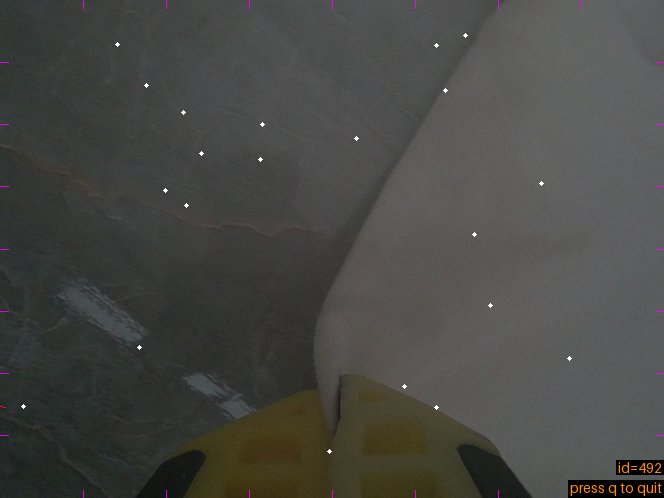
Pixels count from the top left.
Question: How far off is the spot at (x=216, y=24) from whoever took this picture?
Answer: 11.5 cm.

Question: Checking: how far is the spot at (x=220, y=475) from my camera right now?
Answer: 5.8 cm.

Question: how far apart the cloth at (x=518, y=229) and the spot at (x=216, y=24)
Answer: 11.4 cm.

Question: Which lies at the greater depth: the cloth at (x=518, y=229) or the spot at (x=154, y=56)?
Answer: The cloth at (x=518, y=229).

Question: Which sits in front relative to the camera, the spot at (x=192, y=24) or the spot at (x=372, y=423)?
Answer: The spot at (x=372, y=423).

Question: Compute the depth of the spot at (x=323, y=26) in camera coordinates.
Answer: 12.1 cm.

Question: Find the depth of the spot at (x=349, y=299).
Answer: 13.1 cm.

